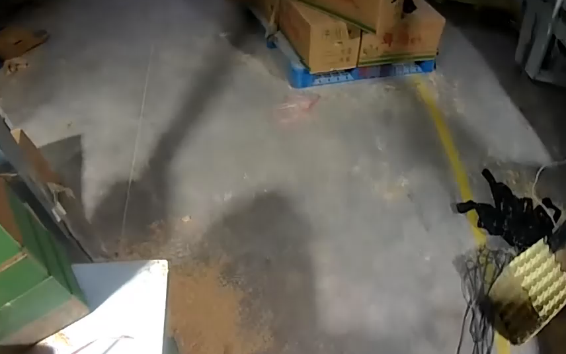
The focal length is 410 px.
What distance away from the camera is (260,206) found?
5.889 ft

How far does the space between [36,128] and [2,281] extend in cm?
189.4

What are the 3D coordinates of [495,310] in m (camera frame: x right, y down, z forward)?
(0.984, 0.511, 1.561)

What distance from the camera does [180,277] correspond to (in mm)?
1603

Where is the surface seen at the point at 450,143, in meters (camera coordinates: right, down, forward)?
(0.958, -0.220, 2.156)

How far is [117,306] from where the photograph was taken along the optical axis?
2.431ft

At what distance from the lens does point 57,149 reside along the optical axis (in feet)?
6.62

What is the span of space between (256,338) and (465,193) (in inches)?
49.61

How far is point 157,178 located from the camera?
190.7cm

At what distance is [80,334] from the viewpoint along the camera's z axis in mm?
696

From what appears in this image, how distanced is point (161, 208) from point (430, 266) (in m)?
1.25

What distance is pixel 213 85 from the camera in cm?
232.0

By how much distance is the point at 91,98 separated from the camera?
2.27m

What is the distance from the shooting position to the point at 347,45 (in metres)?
2.14

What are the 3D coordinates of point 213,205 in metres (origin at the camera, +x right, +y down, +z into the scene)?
(-0.309, 0.128, 1.792)
